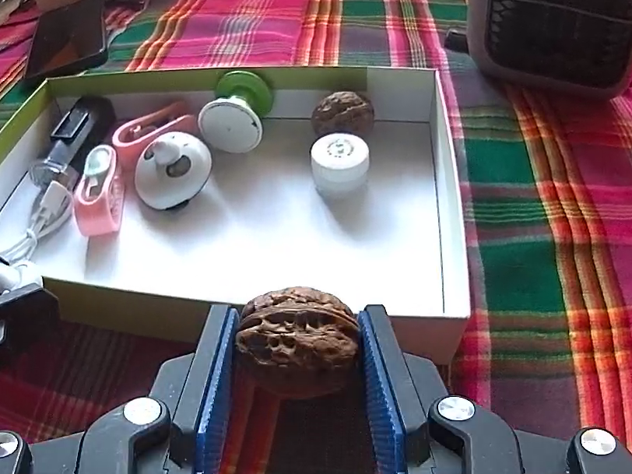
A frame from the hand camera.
Q: The white cap at 341,156 — how wide is it in reality?
A: 0.012 m
B: 0.026 m
A: B
Q: Give the depth of the shallow green-and-white box relative to the camera.
A: 0.215 m
B: 0.115 m
A: A
Q: How far apart are the white cap at 341,156 and the shallow green-and-white box at 258,229 in real space, point to point?
A: 0.151 m
B: 0.087 m
C: 0.050 m
A: C
Q: Give me the range from the camera to the white cap at 341,156.
A: 0.216 m
B: 0.145 m
A: A
